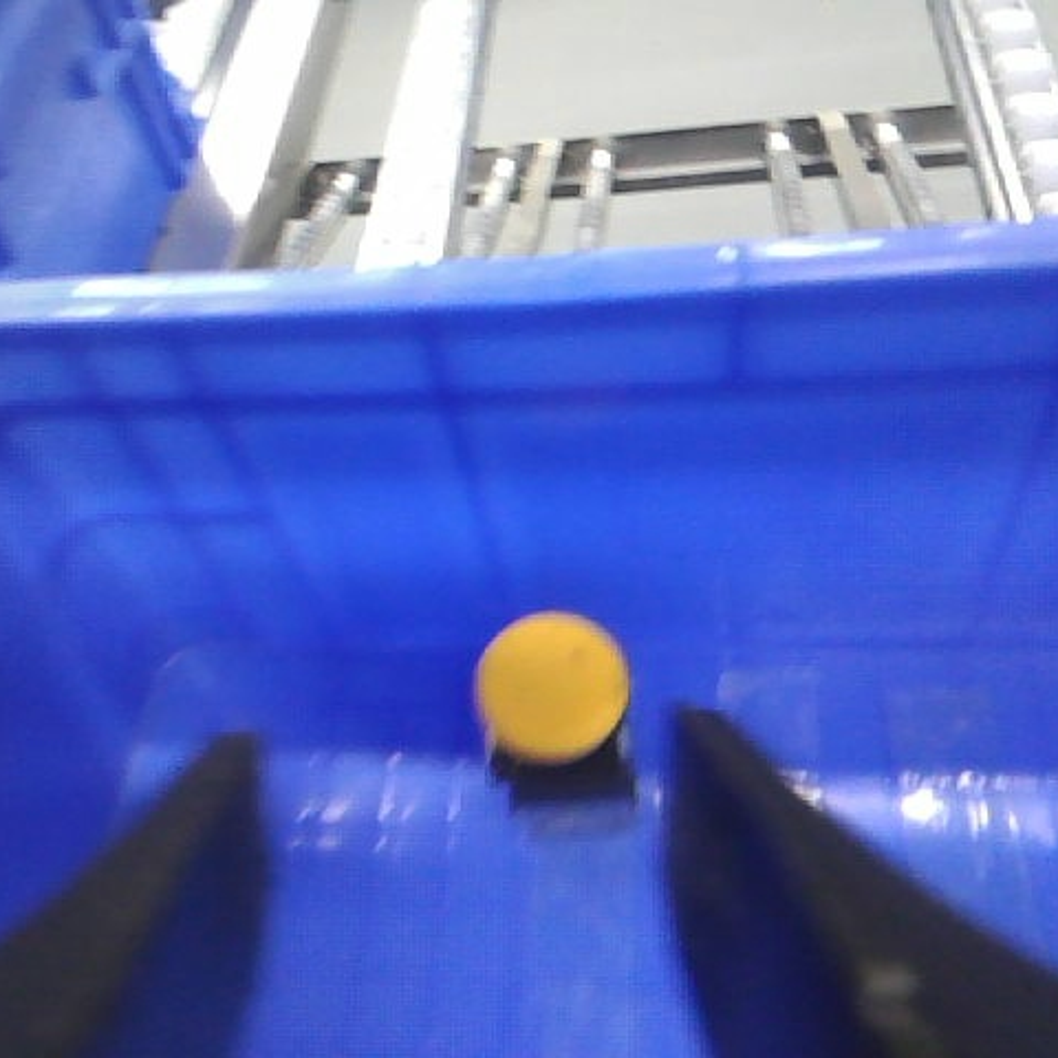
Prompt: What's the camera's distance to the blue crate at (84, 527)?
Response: 317 mm

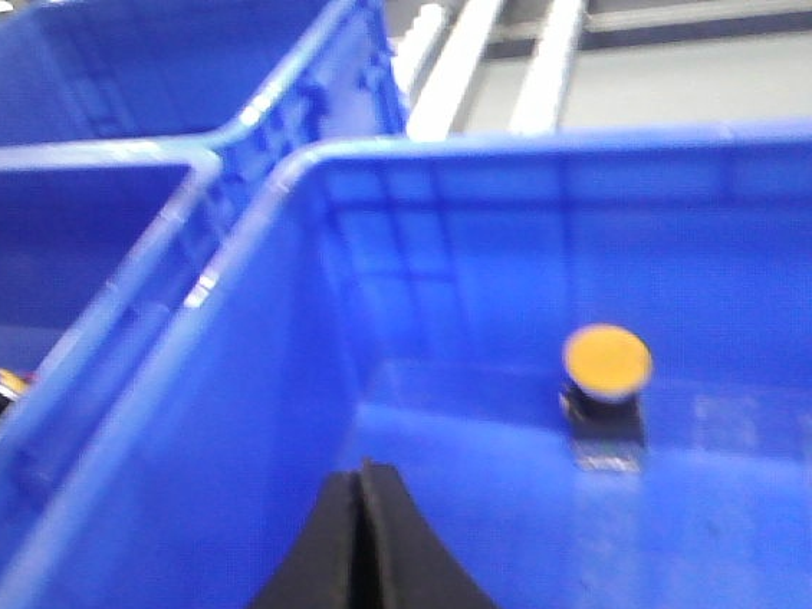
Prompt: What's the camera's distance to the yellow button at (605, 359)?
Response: 326 mm

